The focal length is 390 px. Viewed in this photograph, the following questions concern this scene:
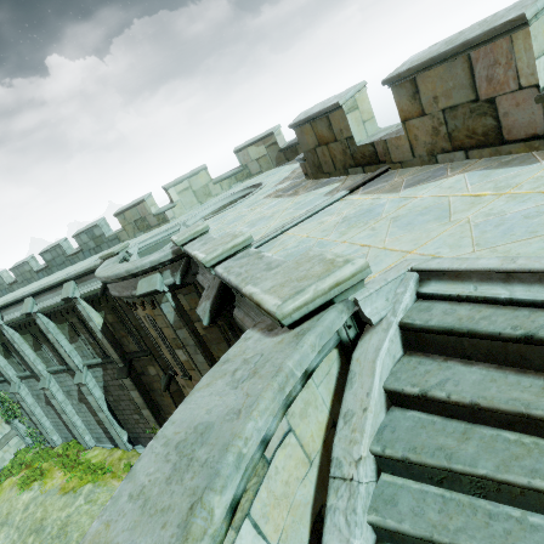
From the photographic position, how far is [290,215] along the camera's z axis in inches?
310

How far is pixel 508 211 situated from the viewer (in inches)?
154

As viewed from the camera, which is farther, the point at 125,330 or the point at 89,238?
the point at 89,238

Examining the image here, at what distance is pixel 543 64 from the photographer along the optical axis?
182 inches

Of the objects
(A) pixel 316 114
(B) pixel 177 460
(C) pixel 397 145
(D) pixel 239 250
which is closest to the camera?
(B) pixel 177 460

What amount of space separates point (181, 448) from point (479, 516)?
1.96 metres

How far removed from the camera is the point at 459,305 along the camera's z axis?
3.16 meters

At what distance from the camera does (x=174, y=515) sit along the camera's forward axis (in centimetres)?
197

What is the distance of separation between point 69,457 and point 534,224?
26.0m

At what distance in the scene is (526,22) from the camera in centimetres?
446

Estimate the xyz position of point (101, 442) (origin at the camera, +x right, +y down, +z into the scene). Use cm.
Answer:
(-1047, 1048, 2222)

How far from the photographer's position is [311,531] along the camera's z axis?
2.95 meters

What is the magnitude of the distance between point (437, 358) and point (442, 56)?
13.7 feet

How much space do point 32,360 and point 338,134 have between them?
20.9 meters

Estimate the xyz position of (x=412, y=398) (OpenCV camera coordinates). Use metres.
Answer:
(1.07, 0.99, 3.04)

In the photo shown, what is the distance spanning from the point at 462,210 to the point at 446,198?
582 millimetres

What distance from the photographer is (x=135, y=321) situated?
44.9 feet

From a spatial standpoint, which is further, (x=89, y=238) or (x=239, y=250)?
(x=89, y=238)

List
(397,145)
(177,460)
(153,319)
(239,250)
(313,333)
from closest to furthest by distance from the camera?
(177,460)
(313,333)
(239,250)
(397,145)
(153,319)

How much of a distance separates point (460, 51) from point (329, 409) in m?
4.65

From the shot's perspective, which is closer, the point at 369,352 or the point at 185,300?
the point at 369,352

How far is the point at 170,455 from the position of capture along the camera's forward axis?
2.44 m

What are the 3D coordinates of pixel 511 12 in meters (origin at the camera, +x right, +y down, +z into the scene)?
(2.58, -2.79, 4.72)
